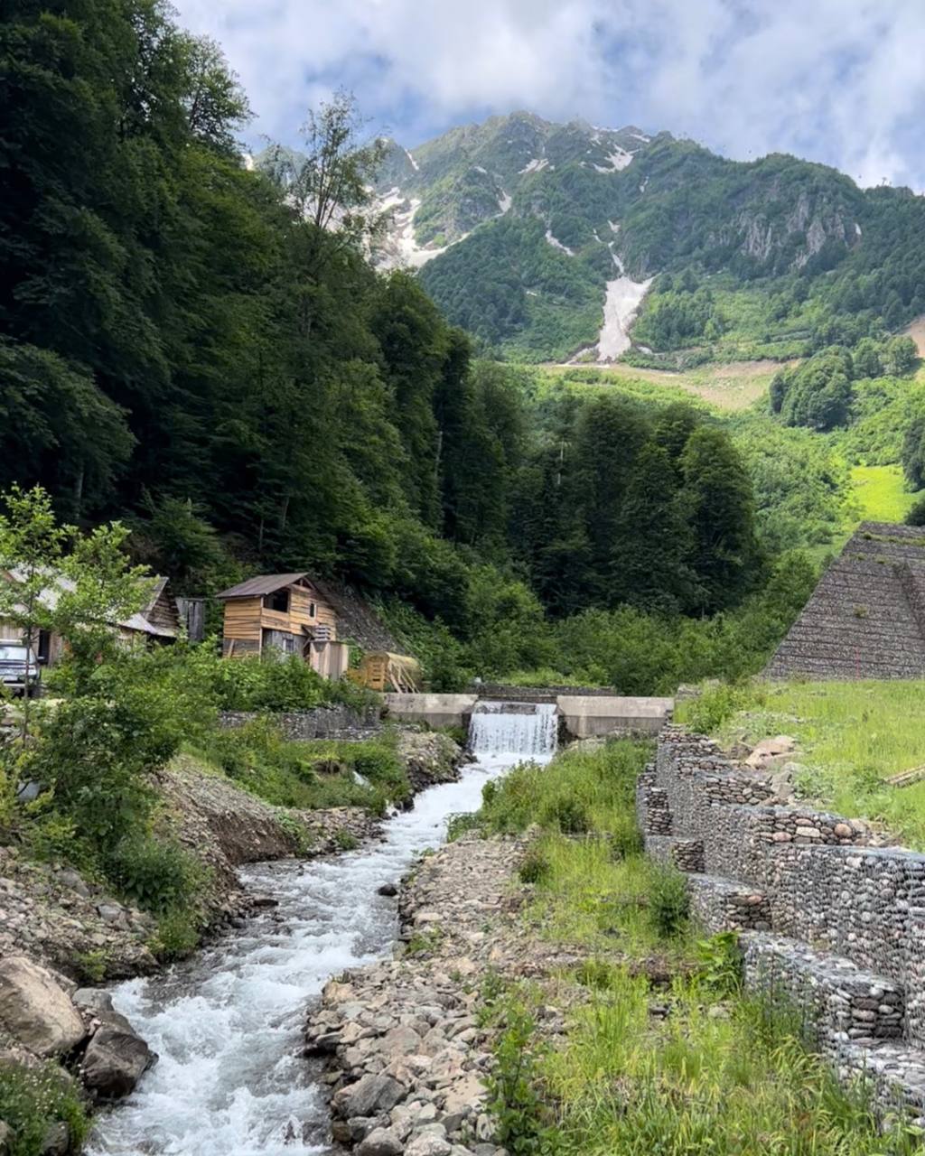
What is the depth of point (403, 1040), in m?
8.742
